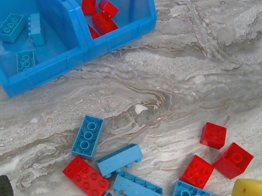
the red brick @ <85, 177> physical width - 0.032 metres.
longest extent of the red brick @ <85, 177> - 0.065 metres.
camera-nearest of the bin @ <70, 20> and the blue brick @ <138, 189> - The blue brick.
